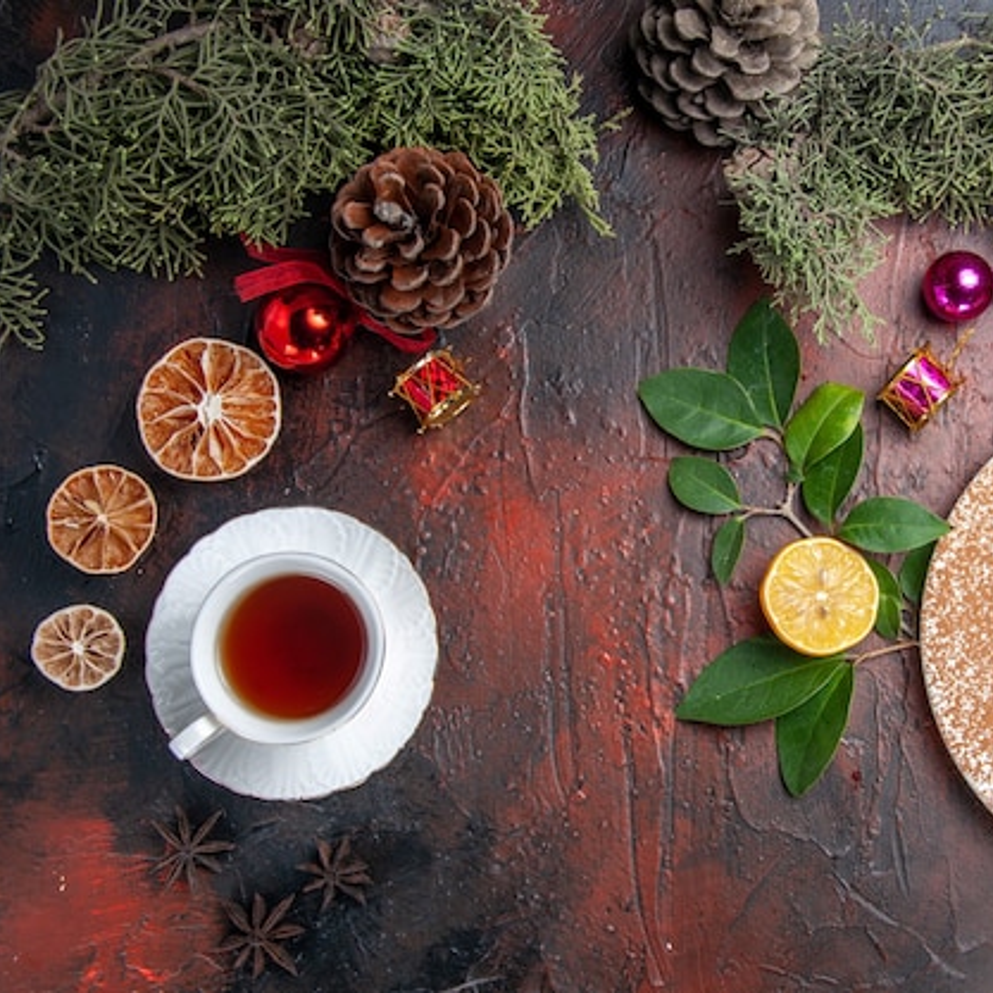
[INFO] the red ribbon seen at x=315, y=275 camera range: 0.91 m
[INFO] the white teacup seen at x=282, y=651 depth (from camera): 0.90 m
[INFO] the white saucer seen at x=370, y=720 depth value: 0.91 m
[INFO] the spot at x=55, y=232 ↔ the large pine cone seen at x=420, y=239 distance: 0.18 m
[INFO] Euclidean distance the spot at x=77, y=310 to the white teacup seen at x=282, y=651: 0.19 m
